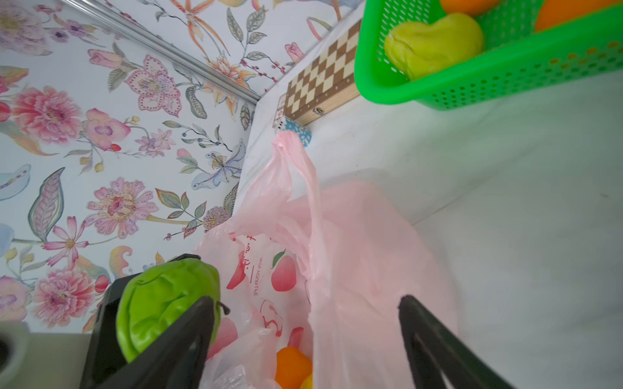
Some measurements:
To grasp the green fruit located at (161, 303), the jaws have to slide left.
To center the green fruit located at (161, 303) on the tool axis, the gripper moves 9.4 cm to the left and 4.7 cm down.
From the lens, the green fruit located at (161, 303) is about 14.8 cm away.
